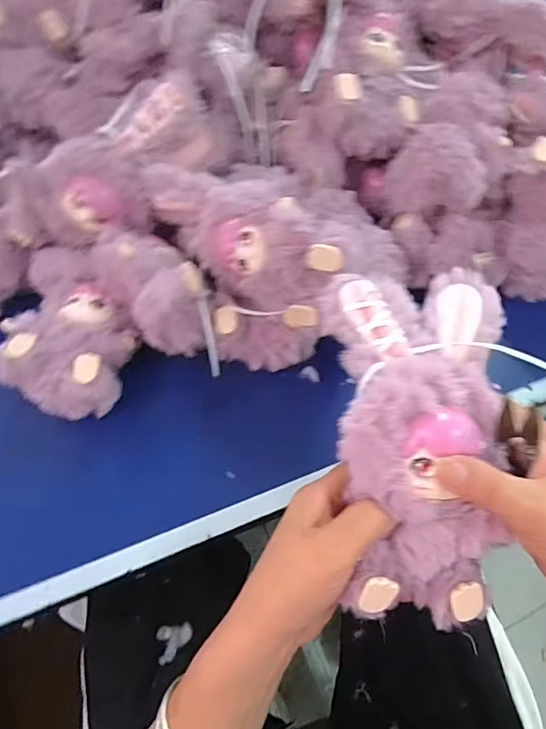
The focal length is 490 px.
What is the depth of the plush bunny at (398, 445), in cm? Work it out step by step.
Opposite edges: (434, 279), (452, 627)
Real size ≈ 21.2 cm
Apparent size = √((452 − 434)² + (627 − 279)²) = 348 px
Distance from the camera = focal length × real size ÷ apparent size = 490 × 21.2 ÷ 348 = 29.9 cm
